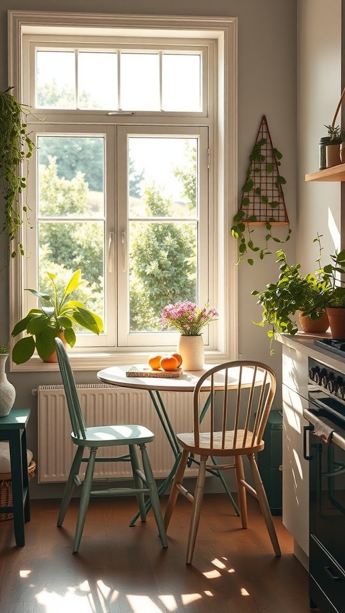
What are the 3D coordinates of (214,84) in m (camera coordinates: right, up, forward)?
(0.25, 1.32, 4.11)

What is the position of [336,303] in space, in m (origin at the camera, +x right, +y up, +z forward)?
(0.68, 0.01, 2.84)

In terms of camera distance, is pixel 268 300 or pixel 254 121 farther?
pixel 254 121

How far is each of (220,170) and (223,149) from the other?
0.13 meters

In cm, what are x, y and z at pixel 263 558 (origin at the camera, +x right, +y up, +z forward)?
(41, -113, 309)

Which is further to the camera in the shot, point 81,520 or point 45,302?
point 45,302

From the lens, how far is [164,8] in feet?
12.8

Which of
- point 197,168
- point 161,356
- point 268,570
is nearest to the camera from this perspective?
point 268,570

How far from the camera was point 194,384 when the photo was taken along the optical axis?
3.18 metres

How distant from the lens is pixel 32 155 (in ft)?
13.2

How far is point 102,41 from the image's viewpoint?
13.1 ft

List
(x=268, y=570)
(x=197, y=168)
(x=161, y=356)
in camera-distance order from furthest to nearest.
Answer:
(x=197, y=168) > (x=161, y=356) > (x=268, y=570)

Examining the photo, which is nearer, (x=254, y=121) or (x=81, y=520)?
(x=81, y=520)

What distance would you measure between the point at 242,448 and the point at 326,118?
5.57 feet

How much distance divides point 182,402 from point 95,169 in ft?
4.77

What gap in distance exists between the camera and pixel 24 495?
3457 mm

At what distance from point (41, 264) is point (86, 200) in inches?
18.1

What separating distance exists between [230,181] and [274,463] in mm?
1594

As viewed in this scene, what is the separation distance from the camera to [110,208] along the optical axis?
160 inches

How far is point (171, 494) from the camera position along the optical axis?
11.1 ft

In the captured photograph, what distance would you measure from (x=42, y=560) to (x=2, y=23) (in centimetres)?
280

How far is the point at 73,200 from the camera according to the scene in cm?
407

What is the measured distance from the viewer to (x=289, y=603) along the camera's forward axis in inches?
104
